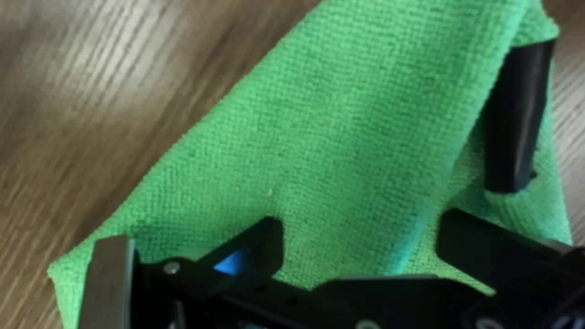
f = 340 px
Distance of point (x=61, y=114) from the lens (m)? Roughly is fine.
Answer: About 0.15 m.
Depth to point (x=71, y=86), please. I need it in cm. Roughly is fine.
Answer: About 14 cm.
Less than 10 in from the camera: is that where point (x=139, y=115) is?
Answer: Yes.
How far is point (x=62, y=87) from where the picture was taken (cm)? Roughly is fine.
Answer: About 14 cm.
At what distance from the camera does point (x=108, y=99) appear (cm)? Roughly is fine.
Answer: About 15 cm.
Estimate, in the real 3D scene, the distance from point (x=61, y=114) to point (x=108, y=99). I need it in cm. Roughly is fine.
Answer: About 2 cm.
